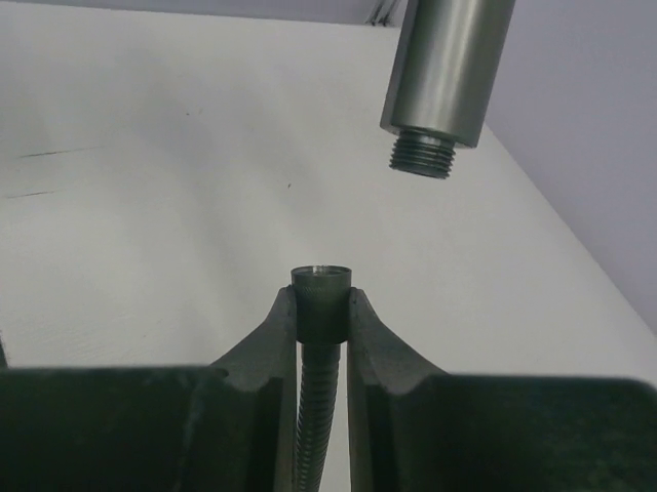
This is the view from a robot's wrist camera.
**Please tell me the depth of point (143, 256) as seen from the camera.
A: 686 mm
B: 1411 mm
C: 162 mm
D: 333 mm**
D: 333 mm

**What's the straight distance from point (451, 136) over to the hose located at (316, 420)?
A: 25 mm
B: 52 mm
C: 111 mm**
C: 111 mm

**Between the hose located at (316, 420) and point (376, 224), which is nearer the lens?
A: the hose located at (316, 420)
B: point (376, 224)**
A: the hose located at (316, 420)

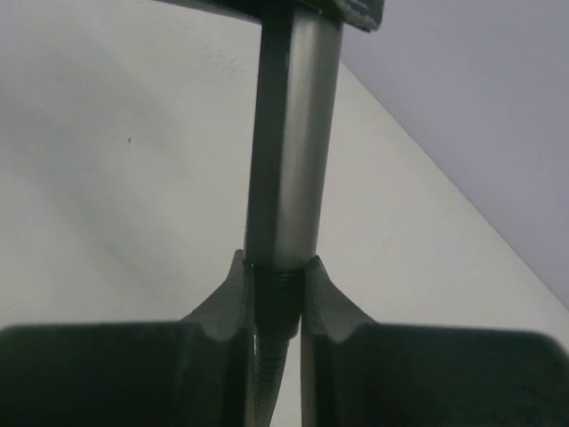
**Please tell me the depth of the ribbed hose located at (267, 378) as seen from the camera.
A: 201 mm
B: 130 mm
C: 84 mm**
B: 130 mm

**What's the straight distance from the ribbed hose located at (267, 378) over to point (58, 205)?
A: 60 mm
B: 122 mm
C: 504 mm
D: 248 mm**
D: 248 mm

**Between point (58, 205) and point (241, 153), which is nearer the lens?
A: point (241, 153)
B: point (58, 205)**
B: point (58, 205)

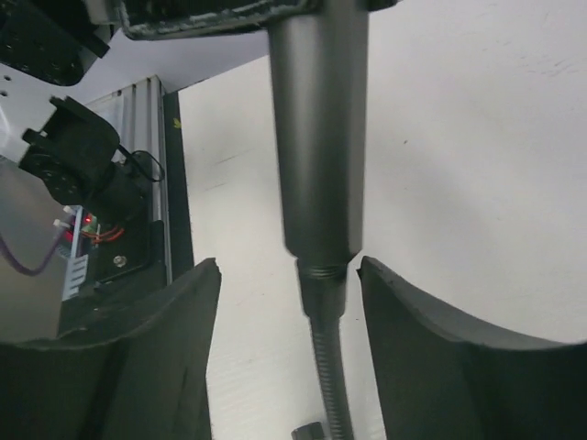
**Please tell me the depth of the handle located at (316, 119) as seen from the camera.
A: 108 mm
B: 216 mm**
A: 108 mm

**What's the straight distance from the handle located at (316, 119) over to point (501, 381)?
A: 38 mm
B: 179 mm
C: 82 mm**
C: 82 mm

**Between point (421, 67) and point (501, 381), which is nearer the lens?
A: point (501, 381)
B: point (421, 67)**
A: point (501, 381)

